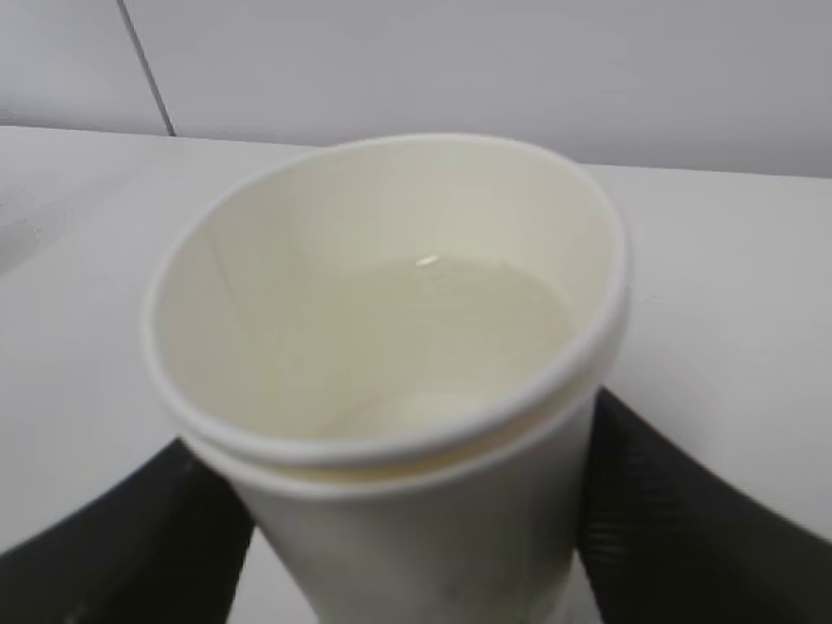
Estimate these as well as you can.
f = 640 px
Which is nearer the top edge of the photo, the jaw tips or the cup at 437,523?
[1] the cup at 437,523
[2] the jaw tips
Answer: 2
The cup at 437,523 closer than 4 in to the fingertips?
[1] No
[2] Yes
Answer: 2
